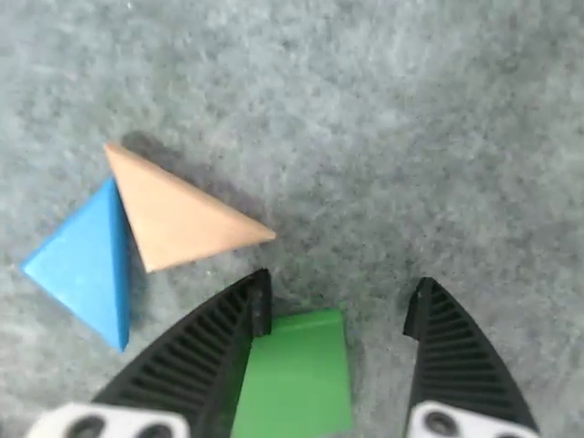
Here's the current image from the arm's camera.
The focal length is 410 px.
Question: how far away is the blue triangle at column 82, row 265 from the camera in this shot
In cm, please.
Answer: ~10.7 cm

Question: Report the depth value at the tan triangle at column 178, row 216. In cm, please.
Answer: ~10.5 cm

Question: Say the depth of the point at column 505, row 220. In cm, please.
Answer: ~11.9 cm

Question: How much distance separates the camera from the point at column 113, row 245? In cm, please.
Answer: ~10.7 cm

Question: Find the depth of the point at column 534, row 260. In cm, please.
Answer: ~12.2 cm

Question: what's the gap in depth from the point at column 207, row 390 to the point at column 340, row 16
In cm, please.
Answer: ~2.1 cm

Question: Need depth of the point at column 325, row 205 from the camera. In cm, please.
Answer: ~11.6 cm

Question: Is the gap between the camera and the point at column 295, row 230 smaller than 26 cm?
Answer: yes

